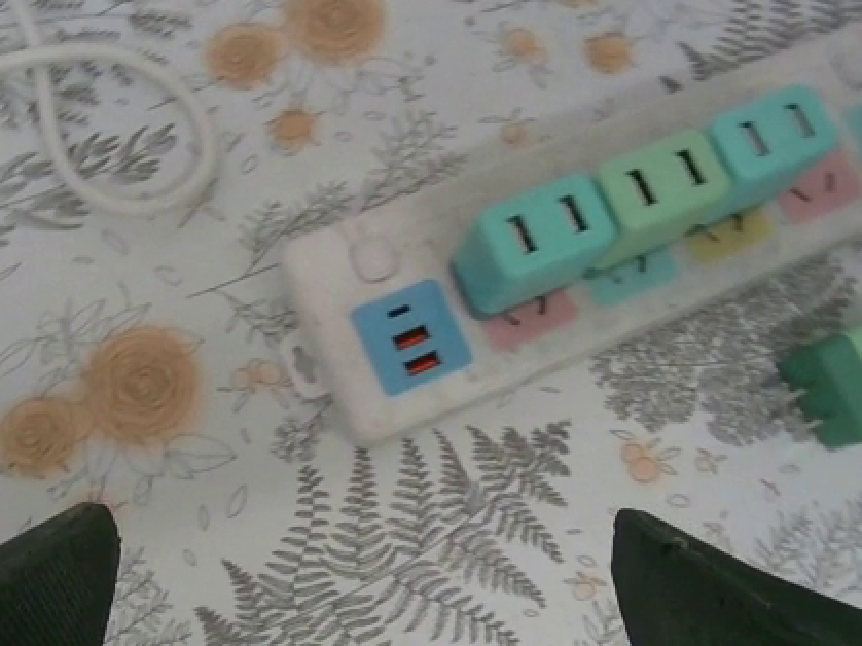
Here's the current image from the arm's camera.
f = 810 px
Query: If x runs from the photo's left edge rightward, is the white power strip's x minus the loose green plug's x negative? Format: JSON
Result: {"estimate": "yes"}
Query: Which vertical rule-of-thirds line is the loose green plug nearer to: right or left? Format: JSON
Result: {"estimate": "right"}
